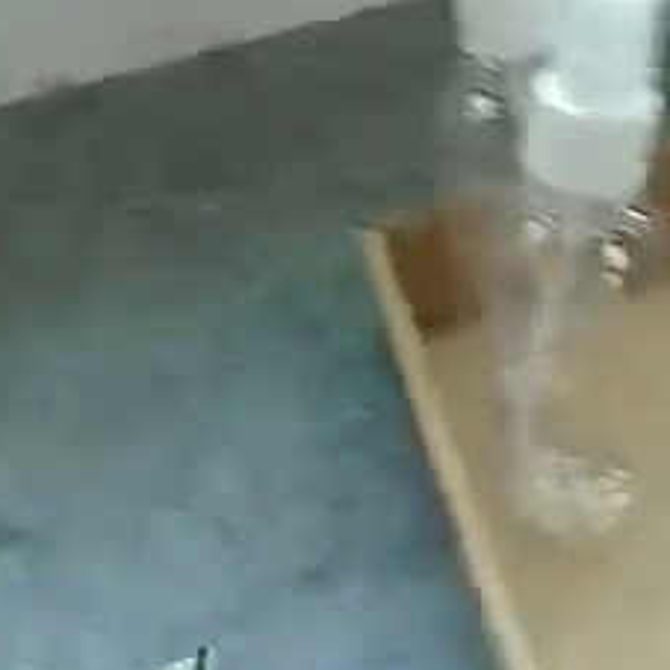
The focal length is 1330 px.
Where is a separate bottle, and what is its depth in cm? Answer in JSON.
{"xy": [588, 243], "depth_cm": 27.0}
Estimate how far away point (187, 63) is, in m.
0.48
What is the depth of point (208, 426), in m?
0.38
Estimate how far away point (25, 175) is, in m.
0.46
